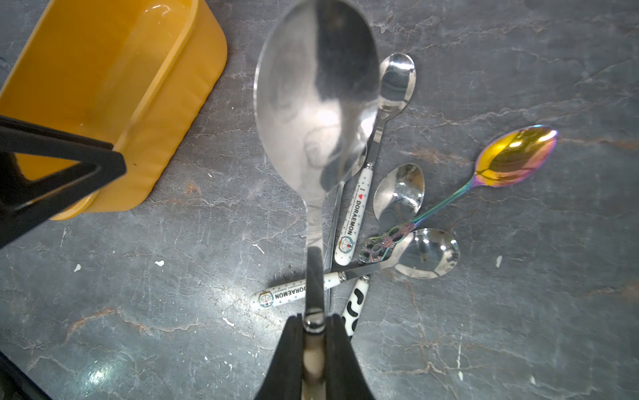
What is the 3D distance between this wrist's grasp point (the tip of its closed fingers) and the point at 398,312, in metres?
0.127

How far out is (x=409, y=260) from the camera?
0.193 metres

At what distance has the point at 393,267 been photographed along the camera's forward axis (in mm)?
196

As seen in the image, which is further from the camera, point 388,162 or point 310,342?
point 388,162

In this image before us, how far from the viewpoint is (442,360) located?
182 mm

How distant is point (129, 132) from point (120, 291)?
17.4cm

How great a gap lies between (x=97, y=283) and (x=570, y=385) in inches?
17.75

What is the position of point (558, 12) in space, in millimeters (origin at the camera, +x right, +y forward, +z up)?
(205, 187, 145)

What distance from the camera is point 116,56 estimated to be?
277 millimetres

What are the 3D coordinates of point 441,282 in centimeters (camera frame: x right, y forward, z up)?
(10.7, 18.7, -6.5)

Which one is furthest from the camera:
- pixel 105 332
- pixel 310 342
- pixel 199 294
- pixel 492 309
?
pixel 105 332

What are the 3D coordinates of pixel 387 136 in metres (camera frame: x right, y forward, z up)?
(0.068, 0.207, 0.054)

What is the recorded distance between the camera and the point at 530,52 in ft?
0.618

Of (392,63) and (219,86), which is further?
(219,86)

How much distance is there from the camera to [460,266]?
0.607 ft

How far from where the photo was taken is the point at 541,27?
0.618 ft

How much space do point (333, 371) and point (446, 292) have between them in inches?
6.31

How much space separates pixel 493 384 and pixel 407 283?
9.1 centimetres

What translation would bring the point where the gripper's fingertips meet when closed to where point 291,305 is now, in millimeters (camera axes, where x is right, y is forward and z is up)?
(-22, 116, -43)

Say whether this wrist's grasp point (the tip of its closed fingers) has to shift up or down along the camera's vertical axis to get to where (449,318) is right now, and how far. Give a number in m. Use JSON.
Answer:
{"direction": "down", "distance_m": 0.040}

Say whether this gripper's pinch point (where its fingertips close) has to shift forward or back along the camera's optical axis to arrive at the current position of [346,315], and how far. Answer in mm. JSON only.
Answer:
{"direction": "forward", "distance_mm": 94}

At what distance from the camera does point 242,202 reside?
0.230 meters

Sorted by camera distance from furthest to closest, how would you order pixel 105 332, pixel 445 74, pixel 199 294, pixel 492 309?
pixel 105 332 > pixel 199 294 > pixel 445 74 > pixel 492 309

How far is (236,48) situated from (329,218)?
0.665 feet

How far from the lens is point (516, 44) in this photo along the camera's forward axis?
0.191 meters

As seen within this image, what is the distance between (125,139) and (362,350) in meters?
0.262

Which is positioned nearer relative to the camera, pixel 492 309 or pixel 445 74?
pixel 492 309
